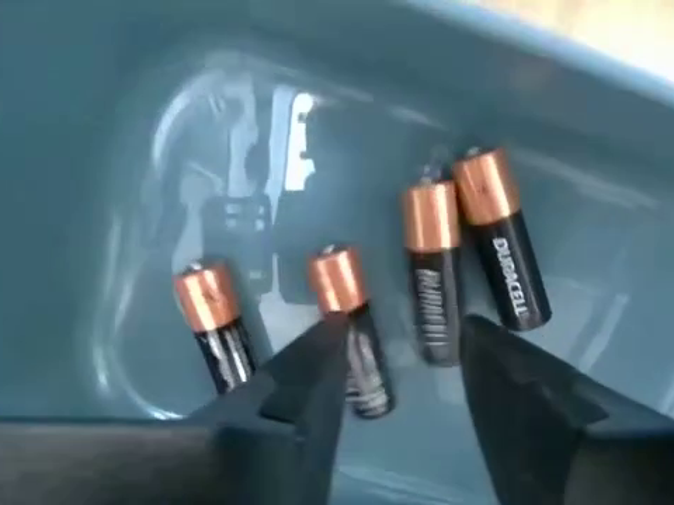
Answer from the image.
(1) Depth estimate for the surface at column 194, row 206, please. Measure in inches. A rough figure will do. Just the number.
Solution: 5
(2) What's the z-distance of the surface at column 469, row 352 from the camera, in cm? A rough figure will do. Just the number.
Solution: 9
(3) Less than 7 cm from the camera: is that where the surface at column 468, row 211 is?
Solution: nope
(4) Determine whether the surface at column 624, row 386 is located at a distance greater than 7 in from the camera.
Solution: nope
